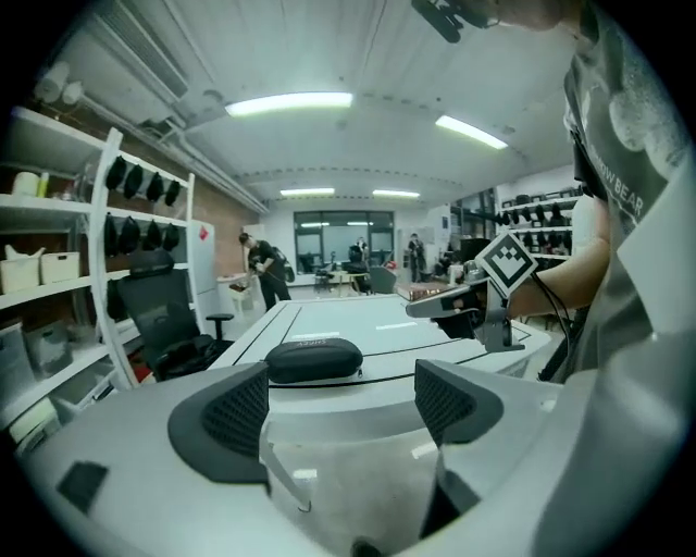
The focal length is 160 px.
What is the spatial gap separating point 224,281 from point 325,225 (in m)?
3.321

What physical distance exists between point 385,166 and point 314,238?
2.795m

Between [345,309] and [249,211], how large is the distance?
499.9cm

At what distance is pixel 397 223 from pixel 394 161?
232.4 centimetres

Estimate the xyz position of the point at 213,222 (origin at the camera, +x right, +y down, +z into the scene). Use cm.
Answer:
(-257.1, -110.4, 258.1)

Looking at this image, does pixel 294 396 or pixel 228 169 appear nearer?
pixel 294 396

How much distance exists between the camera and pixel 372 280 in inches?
95.94

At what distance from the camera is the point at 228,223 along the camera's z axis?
10.266 ft

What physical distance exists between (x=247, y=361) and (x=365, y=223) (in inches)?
197.05

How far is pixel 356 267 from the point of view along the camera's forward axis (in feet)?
7.999

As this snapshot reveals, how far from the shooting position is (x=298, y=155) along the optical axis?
8.367 feet

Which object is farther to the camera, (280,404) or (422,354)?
(422,354)

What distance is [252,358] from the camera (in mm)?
308

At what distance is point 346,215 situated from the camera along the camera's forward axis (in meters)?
4.776

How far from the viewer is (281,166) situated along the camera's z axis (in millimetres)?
2905

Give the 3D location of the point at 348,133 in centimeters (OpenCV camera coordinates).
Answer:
(3.4, -225.6, 203.9)

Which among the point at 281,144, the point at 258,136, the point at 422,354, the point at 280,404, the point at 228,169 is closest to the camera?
the point at 280,404

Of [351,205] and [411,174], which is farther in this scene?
[351,205]

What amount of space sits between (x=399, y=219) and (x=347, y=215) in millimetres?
1698

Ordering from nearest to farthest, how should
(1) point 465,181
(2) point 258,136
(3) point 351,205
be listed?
(2) point 258,136 → (1) point 465,181 → (3) point 351,205

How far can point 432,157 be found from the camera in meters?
2.542

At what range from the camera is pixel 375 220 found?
485.5cm

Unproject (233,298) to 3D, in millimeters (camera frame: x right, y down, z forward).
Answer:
(-1849, 318, 2369)
